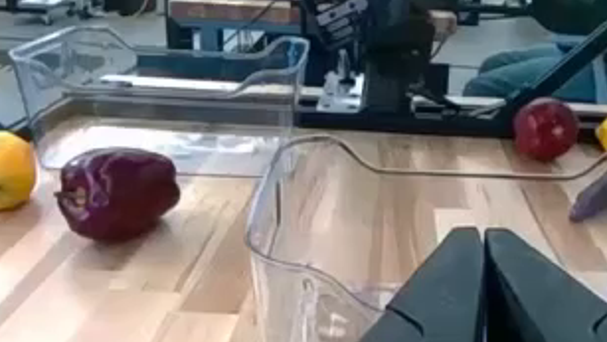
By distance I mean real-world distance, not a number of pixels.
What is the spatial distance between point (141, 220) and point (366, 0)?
0.27 metres

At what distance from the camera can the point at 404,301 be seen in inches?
3.03

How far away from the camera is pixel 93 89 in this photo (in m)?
0.80

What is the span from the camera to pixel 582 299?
0.238 ft

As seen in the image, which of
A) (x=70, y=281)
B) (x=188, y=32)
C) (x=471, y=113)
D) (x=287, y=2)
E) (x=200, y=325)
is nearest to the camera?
(x=200, y=325)

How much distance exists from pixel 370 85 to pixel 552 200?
27.3cm

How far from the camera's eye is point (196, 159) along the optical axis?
670 mm

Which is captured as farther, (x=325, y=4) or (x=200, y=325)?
(x=325, y=4)

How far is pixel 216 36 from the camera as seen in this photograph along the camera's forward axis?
6.010 ft

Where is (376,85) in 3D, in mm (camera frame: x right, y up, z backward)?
(88, 101, -756)

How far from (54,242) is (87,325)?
0.12 m

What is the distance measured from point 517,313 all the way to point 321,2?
21.50 inches

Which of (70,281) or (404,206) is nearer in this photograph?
(70,281)

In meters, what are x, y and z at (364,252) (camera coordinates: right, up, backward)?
(0.048, -0.062, -0.496)

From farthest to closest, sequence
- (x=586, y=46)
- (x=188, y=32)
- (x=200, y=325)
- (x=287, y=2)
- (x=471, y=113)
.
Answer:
1. (x=188, y=32)
2. (x=287, y=2)
3. (x=471, y=113)
4. (x=586, y=46)
5. (x=200, y=325)

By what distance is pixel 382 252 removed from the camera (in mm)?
495

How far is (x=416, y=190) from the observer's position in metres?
0.60

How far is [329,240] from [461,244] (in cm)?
41.9

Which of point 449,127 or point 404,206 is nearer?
point 404,206

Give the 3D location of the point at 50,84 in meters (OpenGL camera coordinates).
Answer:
(-0.269, 0.096, -0.758)

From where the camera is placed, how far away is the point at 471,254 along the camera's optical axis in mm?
90

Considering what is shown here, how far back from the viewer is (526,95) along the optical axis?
0.73 m

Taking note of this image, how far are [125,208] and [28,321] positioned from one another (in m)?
0.10
